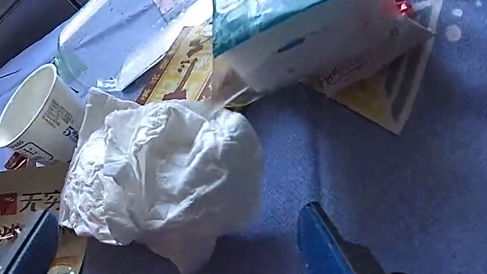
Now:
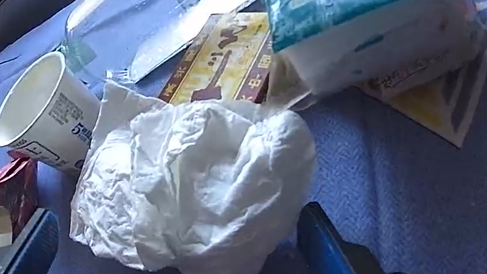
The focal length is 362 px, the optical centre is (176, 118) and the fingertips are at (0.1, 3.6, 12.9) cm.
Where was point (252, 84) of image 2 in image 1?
[211, 87]
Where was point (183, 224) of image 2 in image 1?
[147, 203]
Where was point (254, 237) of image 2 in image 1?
[202, 214]
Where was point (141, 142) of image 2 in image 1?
[113, 134]
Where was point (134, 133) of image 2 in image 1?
[108, 127]
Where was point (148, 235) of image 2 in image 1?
[116, 211]
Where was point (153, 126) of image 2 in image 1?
[126, 121]
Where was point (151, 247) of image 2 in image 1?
[119, 221]
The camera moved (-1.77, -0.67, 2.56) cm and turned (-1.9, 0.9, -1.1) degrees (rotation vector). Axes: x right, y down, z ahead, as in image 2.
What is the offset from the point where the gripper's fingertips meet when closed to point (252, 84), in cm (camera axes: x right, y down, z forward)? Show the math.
Match in image 1: (211, 87)
Lens distortion: small
With the camera's turn undone = (211, 87) rotated by (1.9, -0.9, 1.1) degrees = (206, 76)
Shift in x = 206 − 252 = -46 px
Pixels from centre = 206 − 176 = 30 px
Depth = (focal length × move right − pixels from centre × move ahead) / shift = (362 × (-1.77) − 30 × 2.56) / (-46) = (-640.74 − 76.8) / (-46) = -717.54 / (-46) = 15.6 cm
Right of the camera = (x − centre x) × depth / focal length = (252 − 176) × 15.6 / 362 = 3.3 cm
Down from the camera = (y − centre y) × depth / focal length = (84 − 118) × 15.6 / 362 = -1.5 cm
Offset = (right, down, depth) − fingertips = (3.3, -1.5, 15.6) − (0.1, 3.6, 12.9) = (3.2, -5.1, 2.7) cm
Would closing now pinch that exact spot? no
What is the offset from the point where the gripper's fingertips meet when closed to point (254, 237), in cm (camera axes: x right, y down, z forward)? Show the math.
Match in image 1: (202, 214)
Lens distortion: small
With the camera's turn undone = (202, 214) rotated by (1.9, -0.9, 1.1) degrees = (194, 202)
Shift in x = 194 − 254 = -60 px
Pixels from centre = 194 − 176 = 18 px
Depth = (focal length × move right − pixels from centre × move ahead) / shift = (362 × (-1.77) − 18 × 2.56) / (-60) = (-640.74 − 46.08) / (-60) = -686.82 / (-60) = 11.4 cm
Right of the camera ≈ 2.6 cm
Down from the camera ≈ 4.0 cm
Offset = (right, down, depth) − fingertips = (2.6, 4.0, 11.4) − (0.1, 3.6, 12.9) = (2.5, 0.4, -1.5) cm
Would closing now pinch that exact spot? maybe
